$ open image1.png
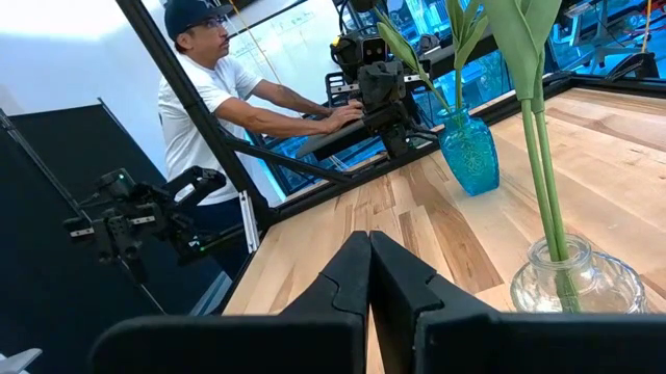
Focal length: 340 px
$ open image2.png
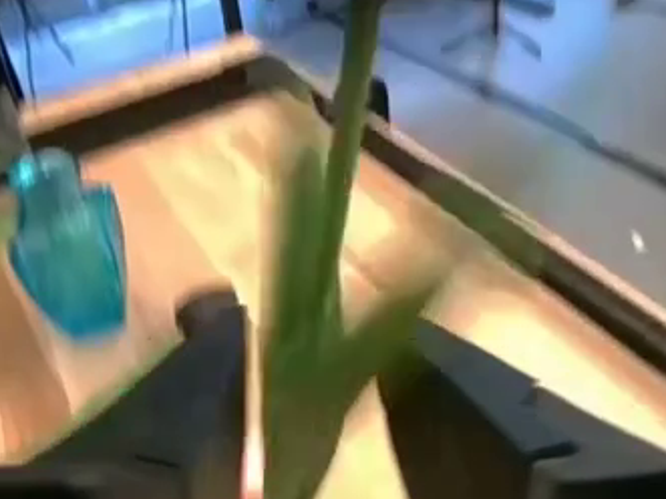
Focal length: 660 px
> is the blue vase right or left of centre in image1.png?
right
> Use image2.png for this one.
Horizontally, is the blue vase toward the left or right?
left
